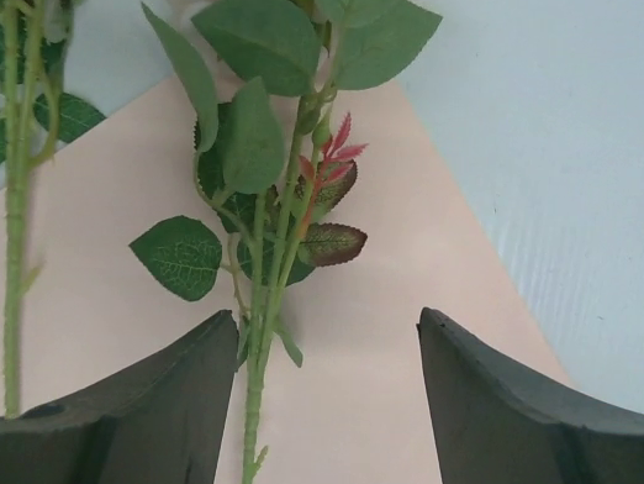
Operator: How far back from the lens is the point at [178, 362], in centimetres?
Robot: 9.8 cm
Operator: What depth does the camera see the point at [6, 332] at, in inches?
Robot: 8.1 in
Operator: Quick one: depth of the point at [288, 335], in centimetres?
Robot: 22.1 cm
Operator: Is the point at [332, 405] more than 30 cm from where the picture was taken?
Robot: no
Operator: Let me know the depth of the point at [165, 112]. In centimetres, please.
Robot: 20.4 cm
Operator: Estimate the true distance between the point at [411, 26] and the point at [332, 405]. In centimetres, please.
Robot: 16.9 cm
